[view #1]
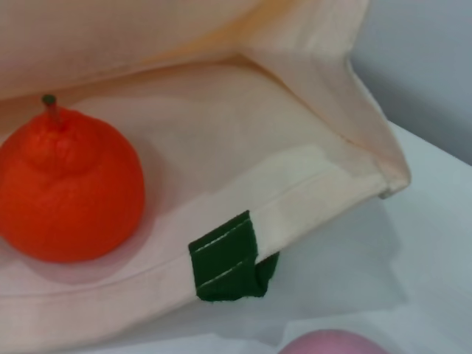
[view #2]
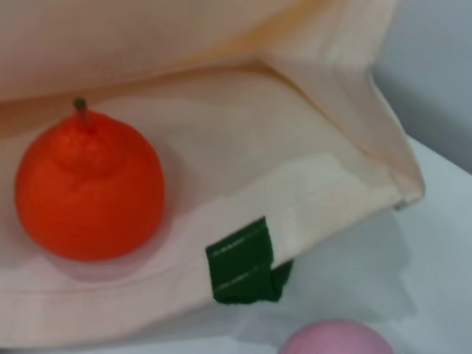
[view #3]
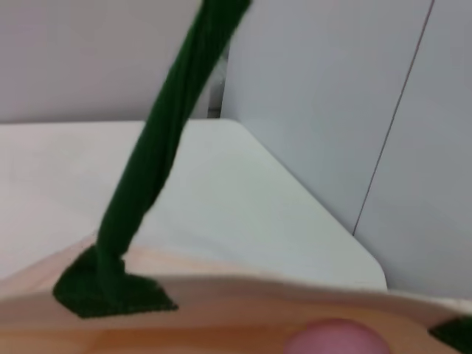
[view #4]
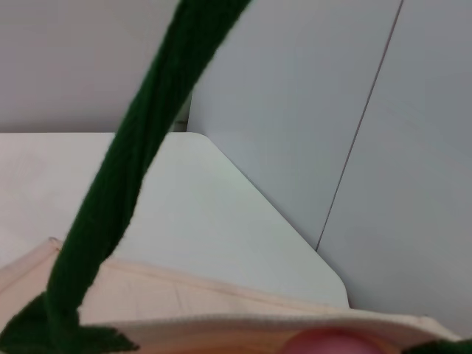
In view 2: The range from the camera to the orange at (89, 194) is 24.9 cm.
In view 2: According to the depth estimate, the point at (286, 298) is 28.2 cm from the camera.
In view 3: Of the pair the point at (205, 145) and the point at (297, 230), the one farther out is the point at (205, 145).
